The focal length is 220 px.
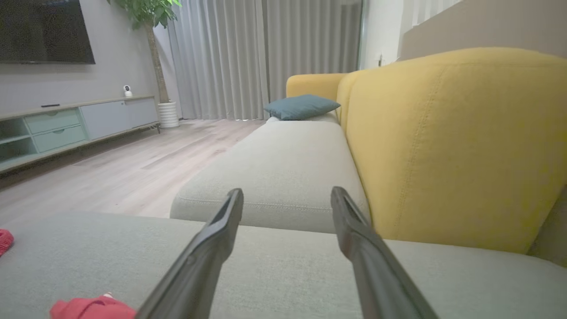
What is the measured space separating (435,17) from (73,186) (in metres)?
2.346

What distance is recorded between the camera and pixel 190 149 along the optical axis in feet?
7.306

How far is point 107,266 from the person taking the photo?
318mm

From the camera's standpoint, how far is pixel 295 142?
97.1 centimetres

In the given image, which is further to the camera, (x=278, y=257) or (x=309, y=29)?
(x=309, y=29)

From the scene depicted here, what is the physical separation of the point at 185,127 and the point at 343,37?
265.0 centimetres

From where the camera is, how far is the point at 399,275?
0.063 meters

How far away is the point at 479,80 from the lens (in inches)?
13.27

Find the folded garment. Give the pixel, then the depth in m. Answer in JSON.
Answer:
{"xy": [91, 308], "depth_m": 0.191}

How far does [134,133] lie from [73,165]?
1.277 meters

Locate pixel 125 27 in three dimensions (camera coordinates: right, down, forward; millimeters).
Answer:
(-2005, -1891, 2655)

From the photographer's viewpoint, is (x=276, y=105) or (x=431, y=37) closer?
(x=431, y=37)

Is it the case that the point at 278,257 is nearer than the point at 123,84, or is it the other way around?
the point at 278,257

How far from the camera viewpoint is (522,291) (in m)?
0.271

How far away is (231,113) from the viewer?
379.8 cm

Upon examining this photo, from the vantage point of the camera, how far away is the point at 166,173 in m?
1.649

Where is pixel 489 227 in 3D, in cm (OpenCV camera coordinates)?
(40.1, 9.9, 41.1)

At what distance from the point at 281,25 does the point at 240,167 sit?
329.3 centimetres
